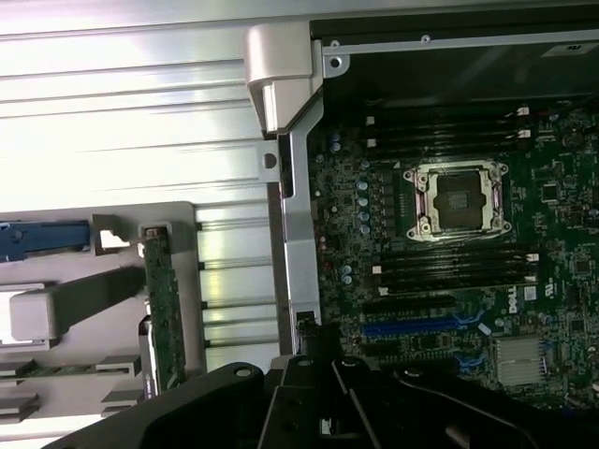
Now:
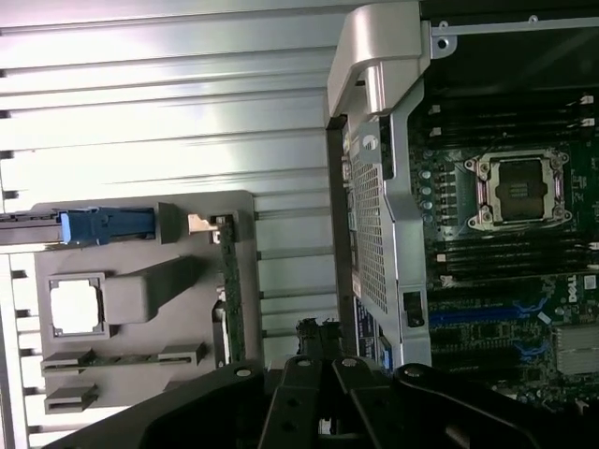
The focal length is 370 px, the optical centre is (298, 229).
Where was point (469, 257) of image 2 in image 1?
[407, 269]
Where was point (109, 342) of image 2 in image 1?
[50, 353]
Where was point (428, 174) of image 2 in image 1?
[365, 185]
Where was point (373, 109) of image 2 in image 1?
[270, 128]
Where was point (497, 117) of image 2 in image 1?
[435, 128]
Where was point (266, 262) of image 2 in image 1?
[209, 272]
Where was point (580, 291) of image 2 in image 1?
[521, 302]
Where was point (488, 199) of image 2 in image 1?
[426, 210]
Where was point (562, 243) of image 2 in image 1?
[502, 254]
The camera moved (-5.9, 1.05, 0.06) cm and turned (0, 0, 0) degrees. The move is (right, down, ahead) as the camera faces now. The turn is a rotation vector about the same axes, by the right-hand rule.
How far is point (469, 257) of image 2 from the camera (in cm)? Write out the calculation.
Match in image 1: (407, 269)
Lens distortion: small
Without the rotation = (407, 269) rotated by (0, 0, 0) degrees = (407, 269)
Shift in x = 407 - 469 = -62 px
Pixels from centre = 407 - 298 = 109 px
Depth = (focal length * move right - pixels from centre * move ahead) / shift = (370 * (-5.9) - 109 * 0.06) / (-62) = (-2183 - 6.54) / (-62) = -2189.54 / (-62) = 35.3 cm
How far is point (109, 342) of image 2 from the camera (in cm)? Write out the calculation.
Match in image 1: (50, 353)
Lens distortion: small
Without the rotation = (50, 353) rotated by (0, 0, 0) degrees = (50, 353)
Shift in x = 50 - 109 = -59 px
Pixels from centre = 50 - 298 = -248 px
Depth = (focal length * move right - pixels from centre * move ahead) / shift = (370 * (-5.9) - (-248) * 0.06) / (-59) = (-2183 - (-14.88)) / (-59) = -2168.12 / (-59) = 36.7 cm
